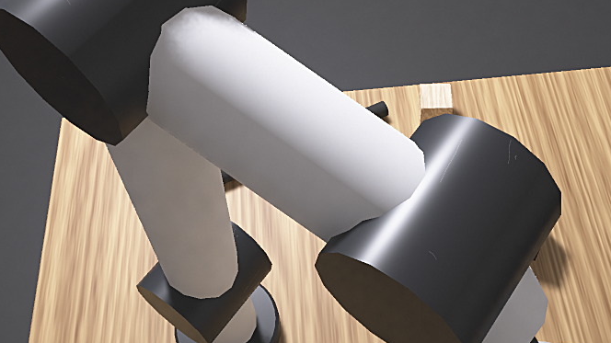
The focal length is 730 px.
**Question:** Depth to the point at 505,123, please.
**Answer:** 44.7 inches

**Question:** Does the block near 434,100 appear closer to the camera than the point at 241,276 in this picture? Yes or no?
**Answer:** no

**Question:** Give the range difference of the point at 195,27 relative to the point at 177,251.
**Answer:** -10.1 inches

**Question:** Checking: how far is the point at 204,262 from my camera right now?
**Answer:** 27.7 inches

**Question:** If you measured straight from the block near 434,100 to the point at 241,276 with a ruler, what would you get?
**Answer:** 18.1 inches

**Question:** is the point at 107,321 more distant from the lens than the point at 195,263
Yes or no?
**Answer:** yes

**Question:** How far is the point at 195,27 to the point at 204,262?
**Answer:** 13.3 inches

